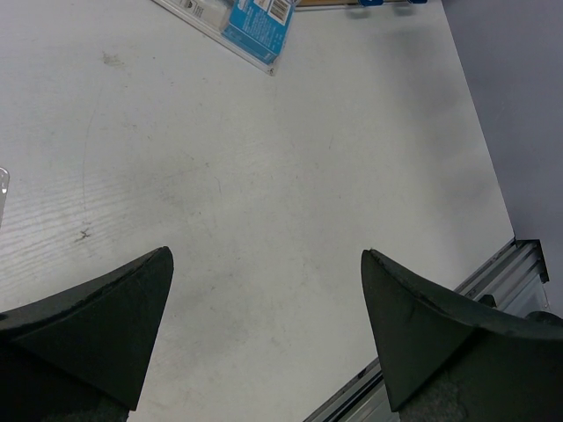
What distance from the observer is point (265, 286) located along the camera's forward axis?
1.287ft

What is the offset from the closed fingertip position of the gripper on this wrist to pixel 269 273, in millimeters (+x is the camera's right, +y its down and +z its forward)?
(-7, 50, 248)

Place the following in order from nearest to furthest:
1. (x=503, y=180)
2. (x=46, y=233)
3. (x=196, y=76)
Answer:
1. (x=46, y=233)
2. (x=196, y=76)
3. (x=503, y=180)

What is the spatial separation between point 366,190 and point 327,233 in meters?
0.095

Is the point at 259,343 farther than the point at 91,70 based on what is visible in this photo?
Yes

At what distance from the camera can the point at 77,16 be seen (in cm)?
32.1

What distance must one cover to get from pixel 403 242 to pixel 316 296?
0.178m

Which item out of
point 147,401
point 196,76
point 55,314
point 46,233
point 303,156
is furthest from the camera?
point 303,156

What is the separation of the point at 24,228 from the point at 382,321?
0.298 metres

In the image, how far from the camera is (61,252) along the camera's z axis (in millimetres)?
295

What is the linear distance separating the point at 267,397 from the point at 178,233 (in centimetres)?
20.6

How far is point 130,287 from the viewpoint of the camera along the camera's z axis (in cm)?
10.7

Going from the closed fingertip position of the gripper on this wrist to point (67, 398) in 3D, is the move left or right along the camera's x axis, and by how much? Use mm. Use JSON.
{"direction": "left", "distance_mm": 42}

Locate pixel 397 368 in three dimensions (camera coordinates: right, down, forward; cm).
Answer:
(3.6, 4.7, 10.6)

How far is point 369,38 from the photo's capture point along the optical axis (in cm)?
52.9

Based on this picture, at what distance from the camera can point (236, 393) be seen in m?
0.362

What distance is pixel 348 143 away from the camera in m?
0.483

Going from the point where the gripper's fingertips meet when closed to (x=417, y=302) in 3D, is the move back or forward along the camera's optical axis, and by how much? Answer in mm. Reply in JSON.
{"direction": "back", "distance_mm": 60}

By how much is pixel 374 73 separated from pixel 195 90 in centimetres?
29.2

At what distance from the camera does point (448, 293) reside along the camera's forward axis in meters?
0.095

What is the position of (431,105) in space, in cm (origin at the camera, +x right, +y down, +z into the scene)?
(26.2, -18.8, 59.3)

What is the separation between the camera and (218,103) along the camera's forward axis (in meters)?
0.387

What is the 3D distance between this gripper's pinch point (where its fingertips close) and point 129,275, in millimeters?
59

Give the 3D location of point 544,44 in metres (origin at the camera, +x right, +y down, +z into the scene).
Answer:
(0.462, -0.298, 0.599)

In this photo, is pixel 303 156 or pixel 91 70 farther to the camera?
pixel 303 156

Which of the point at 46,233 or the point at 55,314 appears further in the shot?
the point at 46,233

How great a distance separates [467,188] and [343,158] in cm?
29.5
